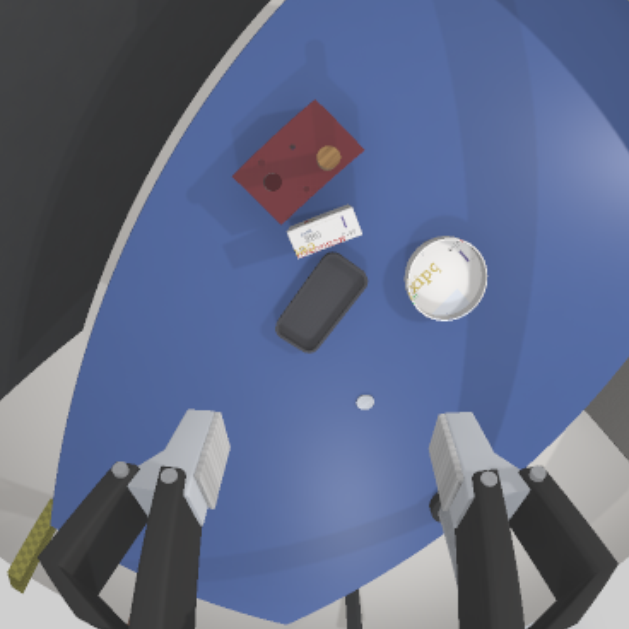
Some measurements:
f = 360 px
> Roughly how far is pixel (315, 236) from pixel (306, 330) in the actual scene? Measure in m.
0.117 m.
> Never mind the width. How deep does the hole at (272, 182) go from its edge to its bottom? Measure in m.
0.011 m.
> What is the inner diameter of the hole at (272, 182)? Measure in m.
0.018 m.
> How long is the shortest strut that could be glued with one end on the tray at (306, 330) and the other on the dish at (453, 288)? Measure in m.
0.041 m.
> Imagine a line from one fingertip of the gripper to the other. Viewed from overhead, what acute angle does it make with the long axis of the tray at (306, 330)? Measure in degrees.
54 deg.
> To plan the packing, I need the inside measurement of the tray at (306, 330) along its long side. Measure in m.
0.104 m.
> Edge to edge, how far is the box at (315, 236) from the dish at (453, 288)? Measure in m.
0.064 m.
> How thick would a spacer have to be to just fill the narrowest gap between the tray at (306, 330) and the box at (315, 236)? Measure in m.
0.013 m.
